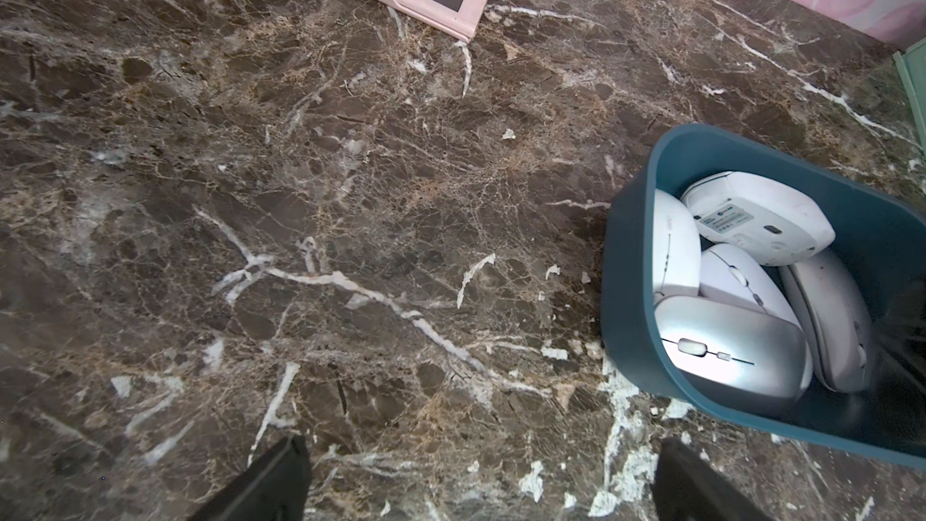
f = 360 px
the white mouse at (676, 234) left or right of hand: right
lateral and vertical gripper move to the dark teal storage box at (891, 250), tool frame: right: 30.5 cm, down: 3.2 cm
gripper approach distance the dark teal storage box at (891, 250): 17.5 cm
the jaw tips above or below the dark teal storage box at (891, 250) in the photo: below
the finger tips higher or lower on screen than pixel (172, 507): higher
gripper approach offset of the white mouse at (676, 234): 15.5 cm
